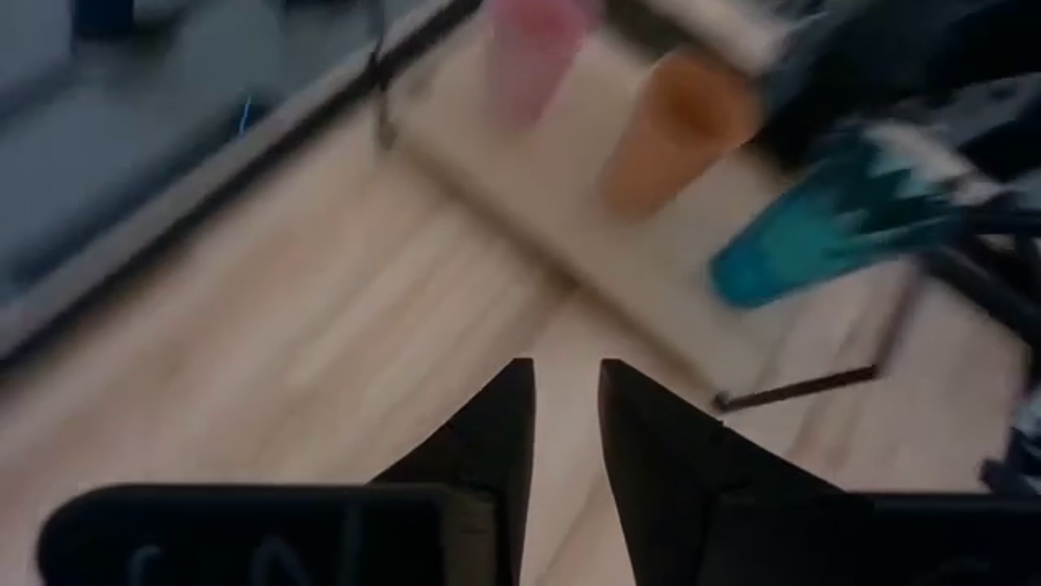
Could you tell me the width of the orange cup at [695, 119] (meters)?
I'd put it at 0.072 meters.

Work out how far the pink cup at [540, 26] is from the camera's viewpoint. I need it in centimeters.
Looks like 40.7 centimeters.

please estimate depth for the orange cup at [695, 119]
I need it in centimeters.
I'd estimate 39.8 centimeters.

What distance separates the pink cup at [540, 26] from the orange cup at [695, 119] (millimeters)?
~139 millimeters

